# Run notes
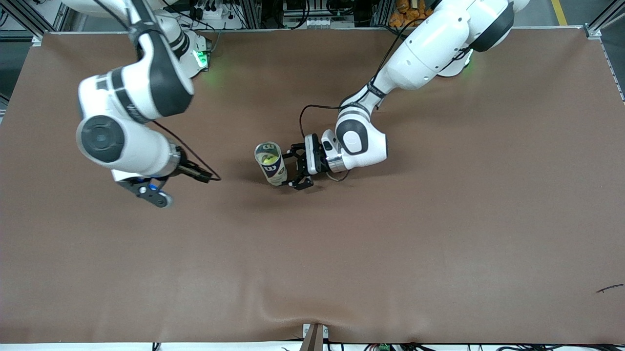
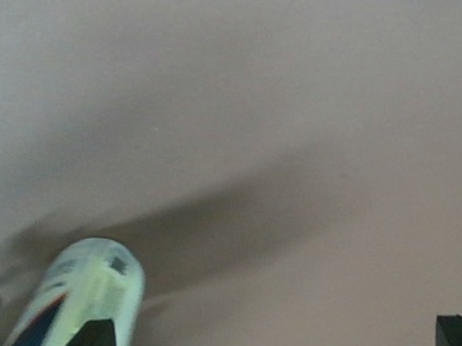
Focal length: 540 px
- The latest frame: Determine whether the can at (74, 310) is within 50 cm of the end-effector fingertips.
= Yes
